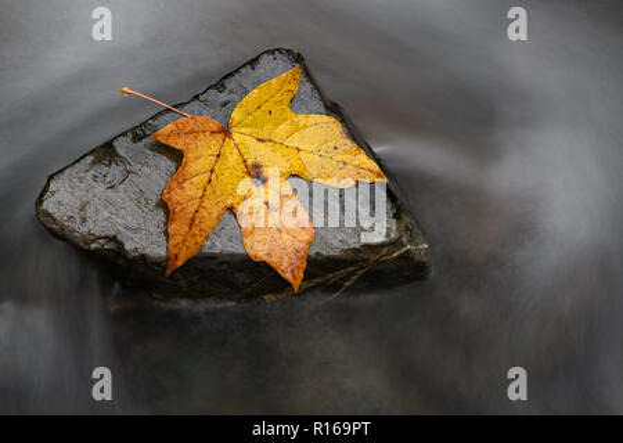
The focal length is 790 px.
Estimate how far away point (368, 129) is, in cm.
76.5
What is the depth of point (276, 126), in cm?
63.3
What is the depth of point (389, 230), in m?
0.656
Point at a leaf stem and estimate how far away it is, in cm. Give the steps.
Pixel: (152, 100)
Opposite edges: (121, 89), (188, 115)
Size in the image = √((188 − 121)² + (115 − 89)²) = 72 px
Physical size ≈ 5.7 cm
Depth = focal length × physical size / size in the image = 790 × 5.7 / 72 = 62.5 cm
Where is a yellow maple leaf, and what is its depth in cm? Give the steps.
Pixel: (247, 168)
Opposite edges: (169, 220), (341, 129)
Size in the image = √((341 − 169)² + (220 − 129)²) = 195 px
Physical size ≈ 15.4 cm
Depth = focal length × physical size / size in the image = 790 × 15.4 / 195 = 62.4 cm
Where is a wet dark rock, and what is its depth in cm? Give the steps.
Pixel: (222, 263)
Opposite edges: (44, 188), (424, 238)
Size in the image = √((424 − 44)² + (238 − 188)²) = 383 px
Physical size ≈ 32.0 cm
Depth = focal length × physical size / size in the image = 790 × 32.0 / 383 = 66.0 cm
